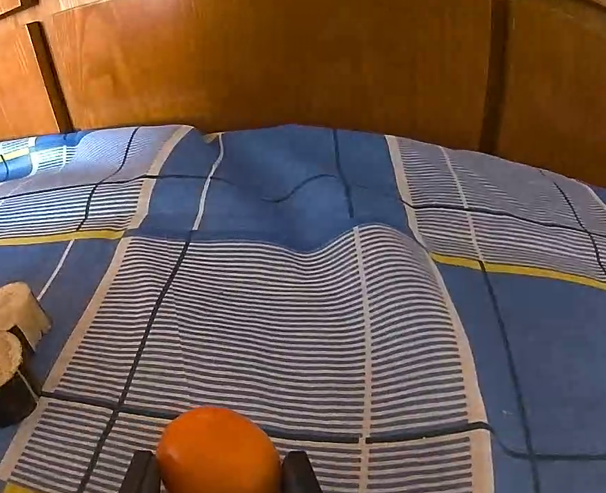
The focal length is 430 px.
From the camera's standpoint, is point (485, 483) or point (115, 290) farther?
point (115, 290)

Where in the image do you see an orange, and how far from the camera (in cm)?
[220, 466], 10.1 cm

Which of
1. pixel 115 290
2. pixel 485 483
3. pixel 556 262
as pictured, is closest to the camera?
pixel 485 483

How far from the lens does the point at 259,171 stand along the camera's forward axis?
0.28 meters

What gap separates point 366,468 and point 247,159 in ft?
0.73

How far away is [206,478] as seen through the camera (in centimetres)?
9.9

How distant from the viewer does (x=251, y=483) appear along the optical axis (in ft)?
0.33

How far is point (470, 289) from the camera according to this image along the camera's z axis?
0.20 metres

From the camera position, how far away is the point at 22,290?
170mm

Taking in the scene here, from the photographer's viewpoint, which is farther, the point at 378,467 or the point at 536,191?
the point at 536,191

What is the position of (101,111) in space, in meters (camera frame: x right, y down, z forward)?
(-0.178, -0.135, 0.357)

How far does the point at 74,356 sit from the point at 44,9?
0.33m

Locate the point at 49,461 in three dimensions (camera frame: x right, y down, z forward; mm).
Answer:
(-93, 77, 123)

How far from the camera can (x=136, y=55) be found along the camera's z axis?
328mm

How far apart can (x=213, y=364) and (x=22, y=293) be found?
99 mm

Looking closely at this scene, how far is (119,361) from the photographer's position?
0.16 metres

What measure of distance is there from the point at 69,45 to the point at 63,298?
26.1 cm

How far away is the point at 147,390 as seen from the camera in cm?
15.2
